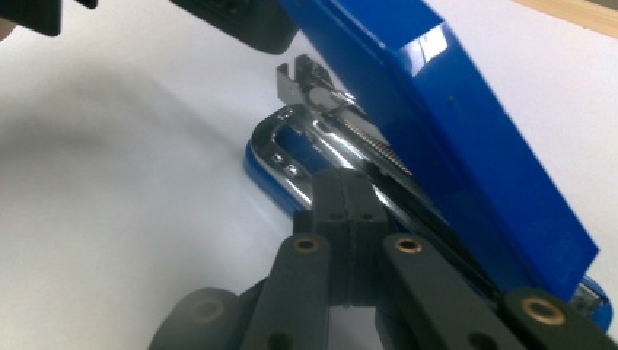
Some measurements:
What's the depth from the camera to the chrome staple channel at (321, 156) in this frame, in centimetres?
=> Close to 11.6 centimetres.
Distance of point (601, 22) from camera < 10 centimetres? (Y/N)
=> N.
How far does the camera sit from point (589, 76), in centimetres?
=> It's 17.7 centimetres away.
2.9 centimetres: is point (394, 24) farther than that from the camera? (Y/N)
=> Y.
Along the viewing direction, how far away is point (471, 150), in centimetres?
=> 6.6 centimetres from the camera.
